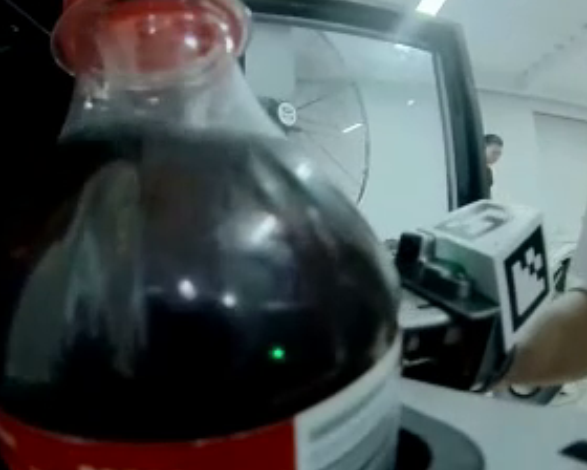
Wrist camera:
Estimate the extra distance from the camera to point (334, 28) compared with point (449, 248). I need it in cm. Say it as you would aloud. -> eighteen centimetres
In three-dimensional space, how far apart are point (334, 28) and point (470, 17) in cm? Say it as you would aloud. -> three hundred seventy-four centimetres
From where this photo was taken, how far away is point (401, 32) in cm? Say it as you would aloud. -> forty-three centimetres
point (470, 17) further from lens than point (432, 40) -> yes
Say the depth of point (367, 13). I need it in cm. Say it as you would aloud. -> forty centimetres
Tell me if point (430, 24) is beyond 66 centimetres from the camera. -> no
